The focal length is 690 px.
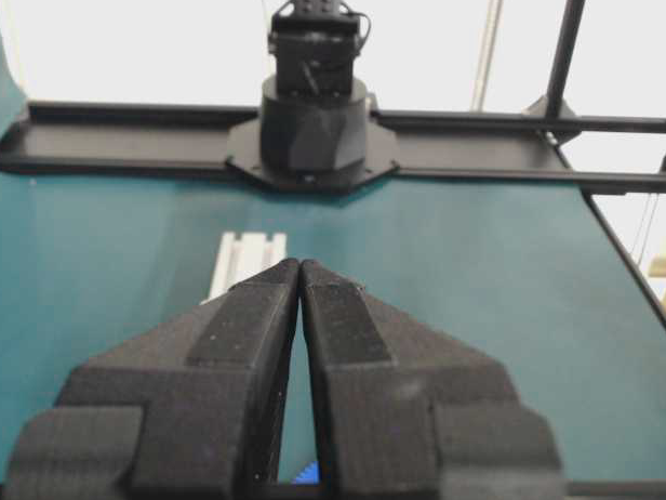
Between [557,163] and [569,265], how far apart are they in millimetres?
225

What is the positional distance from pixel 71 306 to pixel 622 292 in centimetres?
44.9

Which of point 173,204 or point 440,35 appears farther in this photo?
point 440,35

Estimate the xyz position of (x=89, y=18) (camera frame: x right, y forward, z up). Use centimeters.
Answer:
(-35.4, 98.8, 33.5)

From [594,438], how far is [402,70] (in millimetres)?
744

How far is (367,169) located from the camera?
73.8 cm

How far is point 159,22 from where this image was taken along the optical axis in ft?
3.264

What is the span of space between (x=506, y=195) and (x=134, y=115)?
48.1 cm

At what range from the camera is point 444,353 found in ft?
0.325

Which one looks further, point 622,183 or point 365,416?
point 622,183

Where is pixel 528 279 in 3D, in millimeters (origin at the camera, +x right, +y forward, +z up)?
(166, 589, -25)

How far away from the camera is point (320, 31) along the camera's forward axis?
666 mm

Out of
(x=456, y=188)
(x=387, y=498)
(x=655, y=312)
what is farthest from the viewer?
(x=456, y=188)

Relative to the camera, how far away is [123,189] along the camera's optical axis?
71.4cm

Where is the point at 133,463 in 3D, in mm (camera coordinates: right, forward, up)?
(-22, 77, -24)

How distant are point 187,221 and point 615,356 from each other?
39.5 cm

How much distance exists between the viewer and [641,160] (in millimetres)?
975

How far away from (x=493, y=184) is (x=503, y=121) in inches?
6.65

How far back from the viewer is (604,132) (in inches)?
35.46

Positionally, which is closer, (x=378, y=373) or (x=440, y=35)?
(x=378, y=373)

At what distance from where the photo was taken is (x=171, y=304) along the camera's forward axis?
21.47 inches

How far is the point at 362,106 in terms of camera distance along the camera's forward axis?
2.360 ft

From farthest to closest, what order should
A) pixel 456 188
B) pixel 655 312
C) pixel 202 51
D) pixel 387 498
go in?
pixel 202 51, pixel 456 188, pixel 655 312, pixel 387 498
